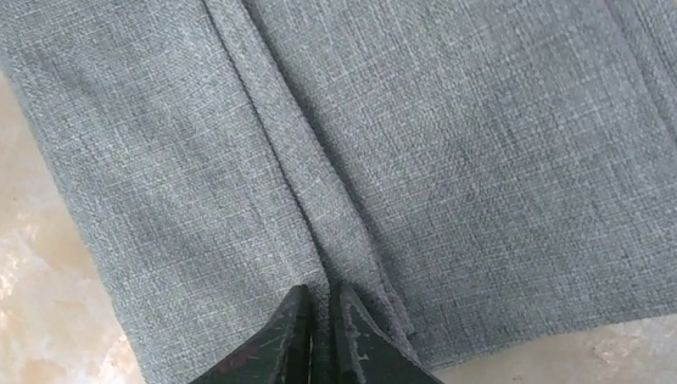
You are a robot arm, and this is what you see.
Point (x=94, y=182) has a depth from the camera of 16 centimeters.
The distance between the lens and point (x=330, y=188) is 14 centimeters.
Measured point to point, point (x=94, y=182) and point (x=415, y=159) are 10 centimeters apart.
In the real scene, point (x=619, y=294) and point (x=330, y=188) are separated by 8 centimeters, point to point.
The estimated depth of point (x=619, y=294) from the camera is 13 centimeters.
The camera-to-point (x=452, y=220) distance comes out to 14 centimeters.
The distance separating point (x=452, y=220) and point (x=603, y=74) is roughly 5 centimeters.
